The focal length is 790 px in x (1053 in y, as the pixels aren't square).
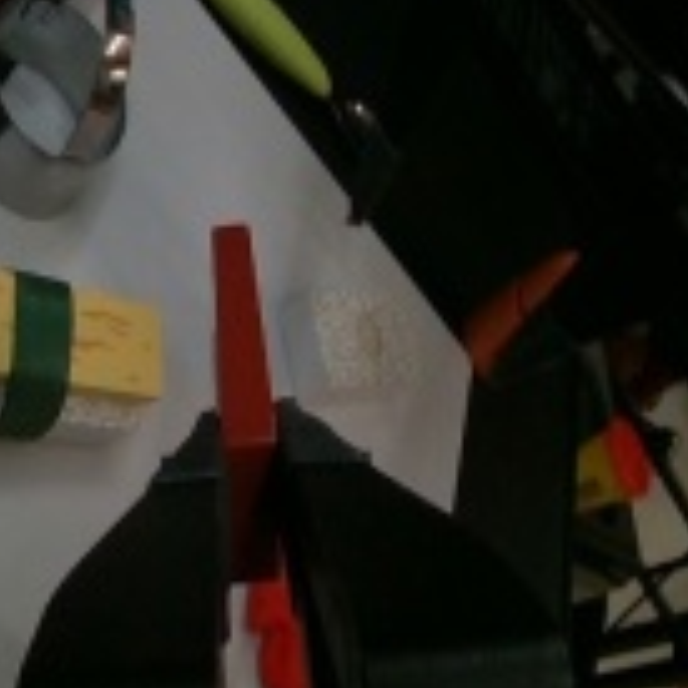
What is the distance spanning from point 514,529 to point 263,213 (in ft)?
0.657

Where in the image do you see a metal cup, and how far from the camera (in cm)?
(62, 67), 31.3 cm

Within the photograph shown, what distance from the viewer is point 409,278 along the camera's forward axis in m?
0.465

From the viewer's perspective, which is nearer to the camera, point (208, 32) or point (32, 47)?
point (32, 47)

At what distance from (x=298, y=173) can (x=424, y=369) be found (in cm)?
10.8

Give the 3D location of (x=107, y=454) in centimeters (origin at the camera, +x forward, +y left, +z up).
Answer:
(28.6, 8.8, -3.1)

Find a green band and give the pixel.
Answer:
(32, 354)

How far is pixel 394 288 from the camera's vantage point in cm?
45.3

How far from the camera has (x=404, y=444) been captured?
16.48 inches

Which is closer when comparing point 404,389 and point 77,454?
point 77,454

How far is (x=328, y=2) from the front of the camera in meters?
0.499

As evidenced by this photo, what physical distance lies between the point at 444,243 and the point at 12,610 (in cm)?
33.1

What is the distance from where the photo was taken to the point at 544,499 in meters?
0.496

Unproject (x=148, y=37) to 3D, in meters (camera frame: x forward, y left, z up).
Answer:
(0.369, 0.094, 0.111)

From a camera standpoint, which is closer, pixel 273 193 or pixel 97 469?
pixel 97 469

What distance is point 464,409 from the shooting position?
0.466m

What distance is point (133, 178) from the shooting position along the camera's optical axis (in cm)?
33.5

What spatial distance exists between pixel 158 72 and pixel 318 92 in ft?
0.363

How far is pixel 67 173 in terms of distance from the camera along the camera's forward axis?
0.902 feet
